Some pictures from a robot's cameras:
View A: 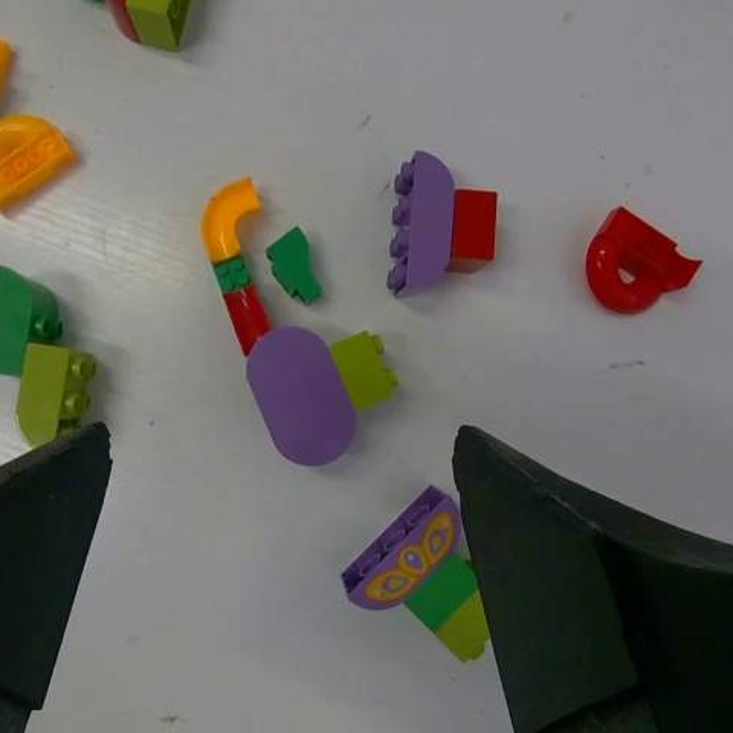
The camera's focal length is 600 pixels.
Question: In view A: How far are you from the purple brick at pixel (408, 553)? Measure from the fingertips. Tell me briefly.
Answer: Looks like 5.5 in.

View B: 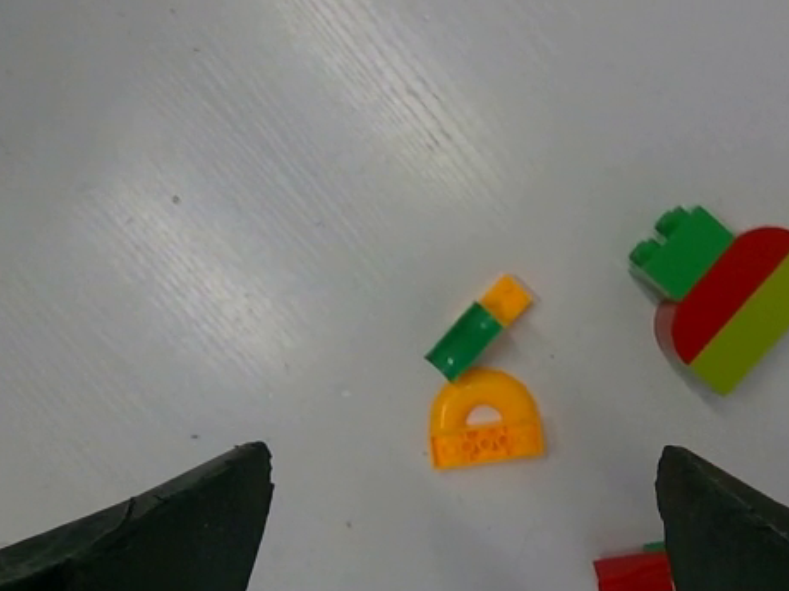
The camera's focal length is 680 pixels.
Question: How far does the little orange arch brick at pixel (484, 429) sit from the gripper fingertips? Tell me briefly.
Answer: Something like 5.3 in.

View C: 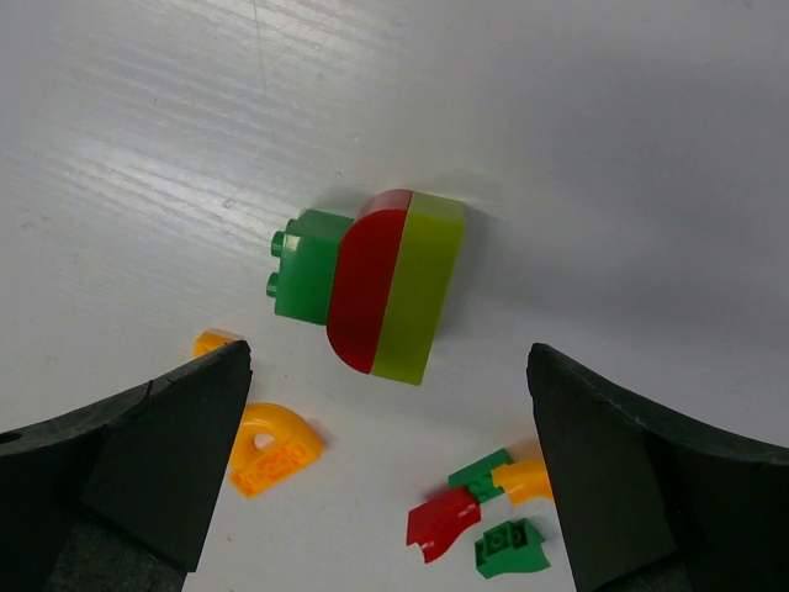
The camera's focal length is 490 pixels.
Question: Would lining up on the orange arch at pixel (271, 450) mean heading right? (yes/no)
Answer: no

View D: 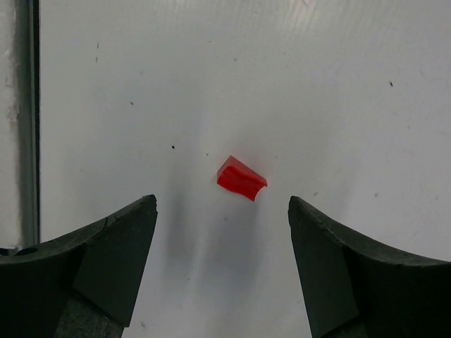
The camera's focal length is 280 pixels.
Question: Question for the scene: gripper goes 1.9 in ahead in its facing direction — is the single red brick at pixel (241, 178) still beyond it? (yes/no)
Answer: no

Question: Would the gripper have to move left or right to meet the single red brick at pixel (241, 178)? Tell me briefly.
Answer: Right!

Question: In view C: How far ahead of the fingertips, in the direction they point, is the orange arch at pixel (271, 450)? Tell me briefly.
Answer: 0.3 in.

